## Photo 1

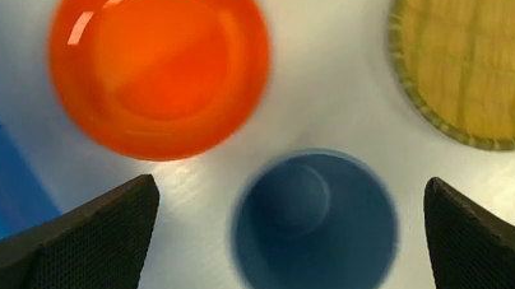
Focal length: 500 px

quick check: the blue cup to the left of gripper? no
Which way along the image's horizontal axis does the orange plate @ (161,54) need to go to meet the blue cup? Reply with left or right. right
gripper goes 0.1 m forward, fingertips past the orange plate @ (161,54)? no
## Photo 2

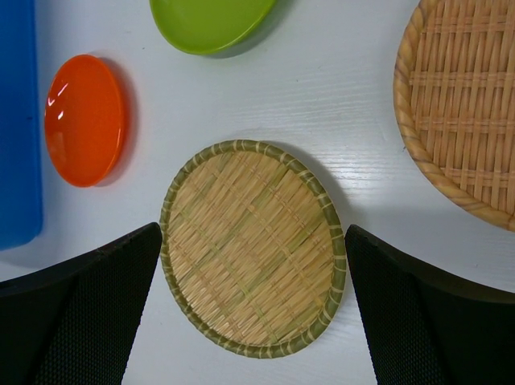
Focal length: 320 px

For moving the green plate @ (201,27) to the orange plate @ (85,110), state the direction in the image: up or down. down
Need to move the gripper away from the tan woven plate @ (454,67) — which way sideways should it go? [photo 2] left
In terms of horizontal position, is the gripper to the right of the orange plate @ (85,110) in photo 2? yes
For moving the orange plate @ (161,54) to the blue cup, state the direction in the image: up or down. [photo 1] down
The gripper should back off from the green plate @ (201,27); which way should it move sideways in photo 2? right
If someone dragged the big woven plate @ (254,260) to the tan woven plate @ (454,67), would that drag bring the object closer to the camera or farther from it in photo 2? closer
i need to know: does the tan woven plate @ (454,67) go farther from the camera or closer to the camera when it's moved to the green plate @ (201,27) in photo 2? farther
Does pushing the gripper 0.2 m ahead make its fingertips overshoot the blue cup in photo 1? yes
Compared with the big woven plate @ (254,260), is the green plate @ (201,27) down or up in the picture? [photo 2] up
